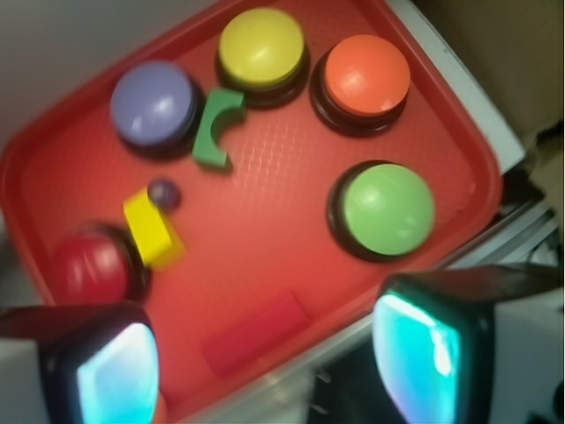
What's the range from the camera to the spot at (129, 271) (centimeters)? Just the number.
24

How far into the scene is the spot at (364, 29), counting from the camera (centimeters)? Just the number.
27

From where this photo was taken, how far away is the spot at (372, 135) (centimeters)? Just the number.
26

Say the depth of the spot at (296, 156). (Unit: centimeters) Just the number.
26

